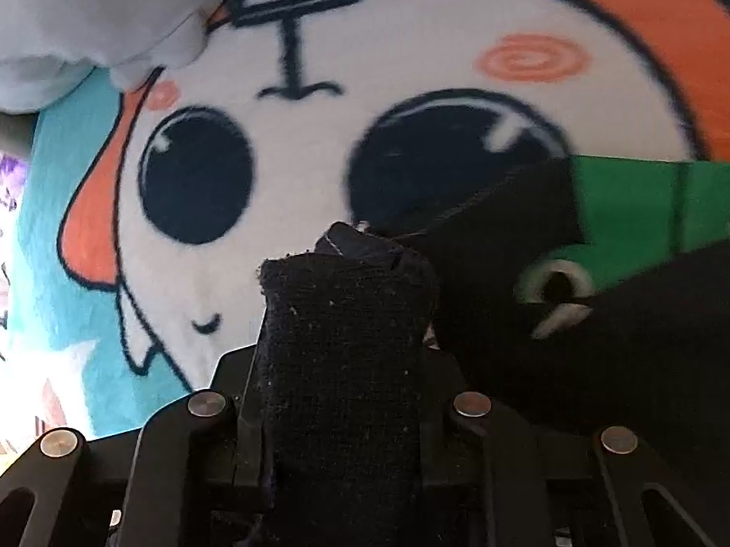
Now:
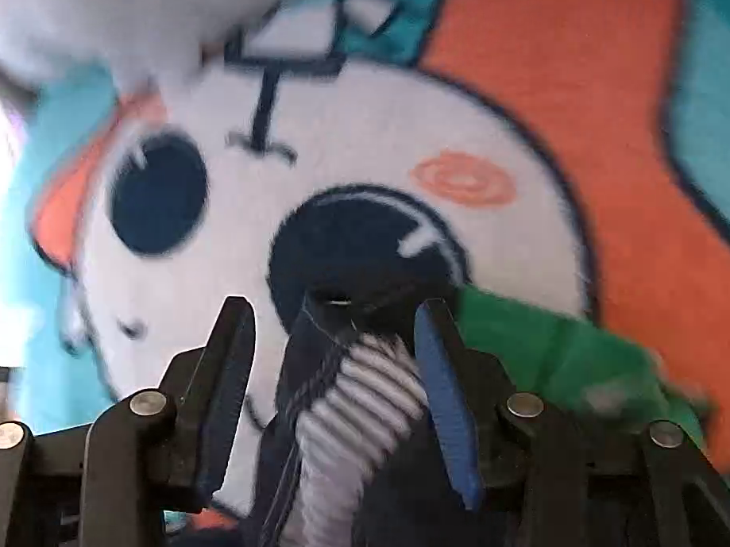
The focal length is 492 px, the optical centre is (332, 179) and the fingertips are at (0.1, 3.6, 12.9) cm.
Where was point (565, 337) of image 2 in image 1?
[686, 180]
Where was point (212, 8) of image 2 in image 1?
out of view
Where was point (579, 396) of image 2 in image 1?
[723, 228]
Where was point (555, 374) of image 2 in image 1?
[687, 217]
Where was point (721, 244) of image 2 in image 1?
out of view
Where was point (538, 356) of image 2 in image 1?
[666, 205]
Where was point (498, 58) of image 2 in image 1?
out of view
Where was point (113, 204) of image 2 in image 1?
[148, 201]
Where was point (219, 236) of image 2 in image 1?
[281, 194]
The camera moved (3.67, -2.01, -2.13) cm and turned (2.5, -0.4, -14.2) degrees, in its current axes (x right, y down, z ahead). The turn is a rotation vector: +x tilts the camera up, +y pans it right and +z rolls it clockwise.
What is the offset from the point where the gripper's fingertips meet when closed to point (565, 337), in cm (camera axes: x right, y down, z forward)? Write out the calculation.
Match in image 1: (686, 180)
Lens distortion: too large to triangulate
Estimated depth ≈ 16.1 cm
Right of the camera ≈ 8.7 cm
Down from the camera ≈ 5.8 cm
Offset = (right, down, depth) - fingertips = (8.7, 5.8, 16.1) - (0.1, 3.6, 12.9) = (8.6, 2.2, 3.2) cm
Between the fingers? no
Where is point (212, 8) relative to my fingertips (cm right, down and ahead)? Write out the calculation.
Match in image 1: out of view, so can't triangulate
Estimated depth ≈ 29.9 cm
Right of the camera ≈ -7.8 cm
Down from the camera ≈ -11.1 cm
Offset = (right, down, depth) - fingertips = (-7.8, -11.1, 29.9) - (0.1, 3.6, 12.9) = (-7.9, -14.7, 17.0) cm
Between the fingers? no
